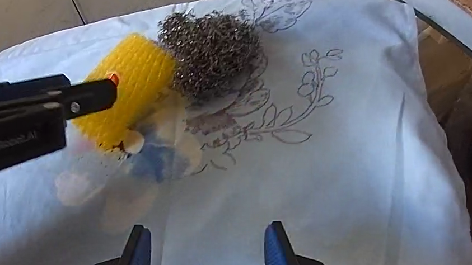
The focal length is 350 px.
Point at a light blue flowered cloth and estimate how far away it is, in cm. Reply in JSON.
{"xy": [328, 142], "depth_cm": 18.2}
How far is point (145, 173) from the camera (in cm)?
20.0
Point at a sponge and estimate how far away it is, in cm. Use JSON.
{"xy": [141, 69], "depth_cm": 21.5}
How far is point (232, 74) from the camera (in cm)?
21.9
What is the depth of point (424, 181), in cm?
14.2
